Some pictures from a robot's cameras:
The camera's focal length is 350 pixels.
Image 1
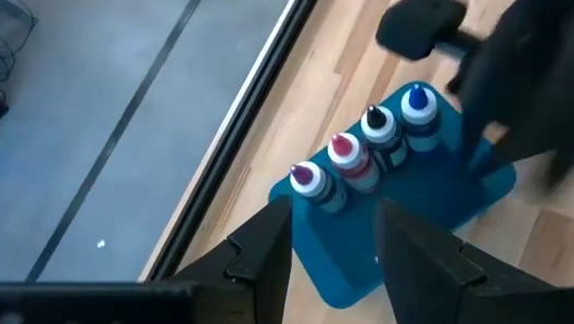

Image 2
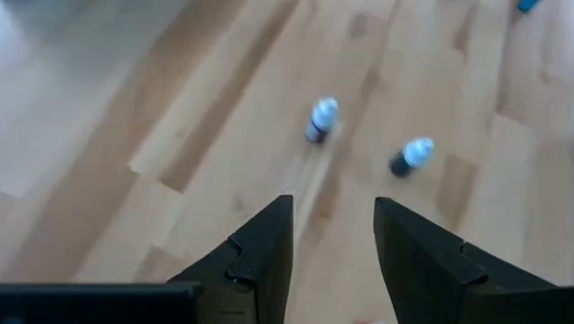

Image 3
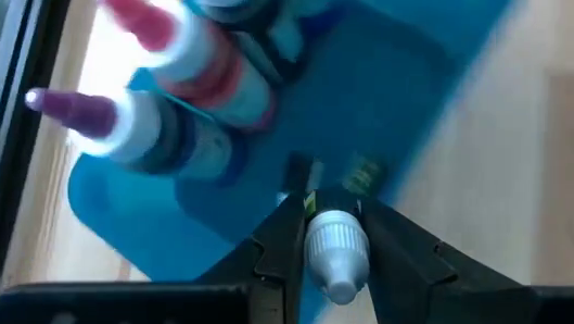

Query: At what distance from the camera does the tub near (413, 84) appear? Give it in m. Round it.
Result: 0.2 meters
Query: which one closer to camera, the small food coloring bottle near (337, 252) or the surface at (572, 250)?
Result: the small food coloring bottle near (337, 252)
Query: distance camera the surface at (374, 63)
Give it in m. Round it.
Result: 0.2 meters
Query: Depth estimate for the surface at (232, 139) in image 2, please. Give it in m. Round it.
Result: 0.3 meters
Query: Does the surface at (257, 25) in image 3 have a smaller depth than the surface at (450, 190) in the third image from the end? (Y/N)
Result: Y
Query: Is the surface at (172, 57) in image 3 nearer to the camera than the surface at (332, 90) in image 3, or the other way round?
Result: the surface at (172, 57) in image 3
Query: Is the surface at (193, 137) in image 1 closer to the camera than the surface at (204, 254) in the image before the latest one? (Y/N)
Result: N
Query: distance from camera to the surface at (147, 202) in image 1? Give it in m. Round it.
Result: 1.7 meters
